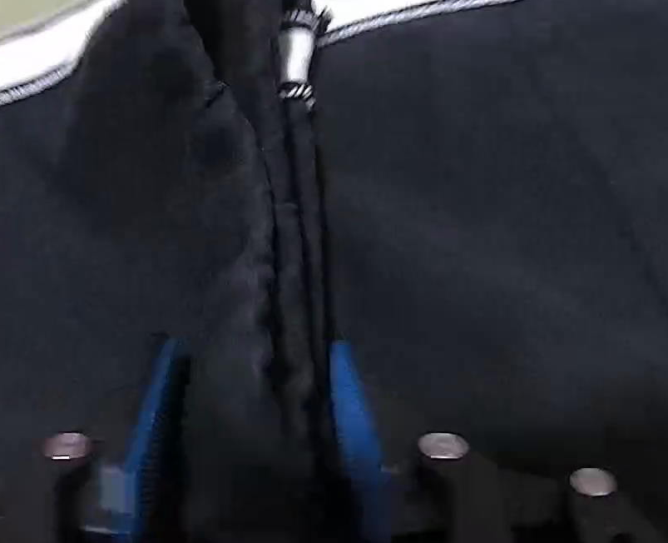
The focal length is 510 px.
Q: What's the distance from my viewpoint to pixel (531, 162)? In m, please. Answer in a sentence.
A: The depth is 0.138 m.
Q: Check: pixel (597, 480) nearer than 0.035 m to camera? Reply YES or NO.
A: NO.
Q: What's the distance to pixel (121, 126) from the camera position? In m, please. Answer in a sentence.
A: I'd estimate 0.163 m.
Q: depth from camera for pixel (81, 149)
In m, please. Tell me briefly.
A: Somewhere near 0.169 m.
Q: What's the camera depth reading for pixel (114, 237)? In m, please. Answer in a sentence.
A: I'd estimate 0.160 m.
